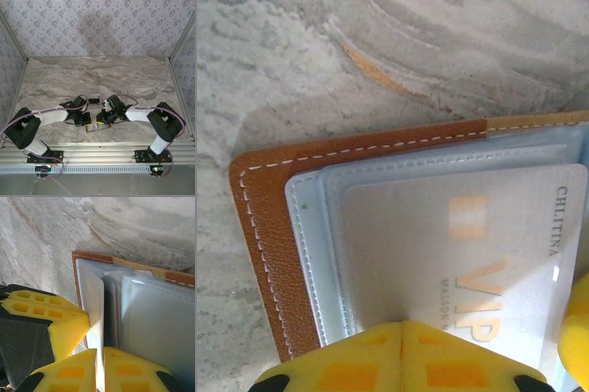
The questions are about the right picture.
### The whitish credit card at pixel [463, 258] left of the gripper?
no

